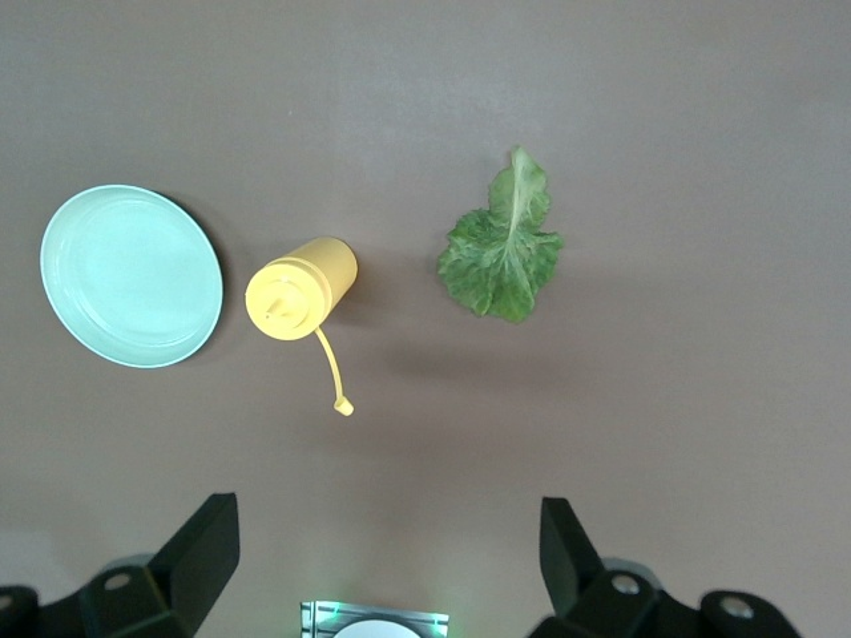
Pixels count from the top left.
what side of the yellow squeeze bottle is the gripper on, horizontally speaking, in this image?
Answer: right
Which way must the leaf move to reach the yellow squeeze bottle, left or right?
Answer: left
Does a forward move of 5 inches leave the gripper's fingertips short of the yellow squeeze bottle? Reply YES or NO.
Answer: YES
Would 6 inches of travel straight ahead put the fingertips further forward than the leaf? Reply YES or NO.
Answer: NO
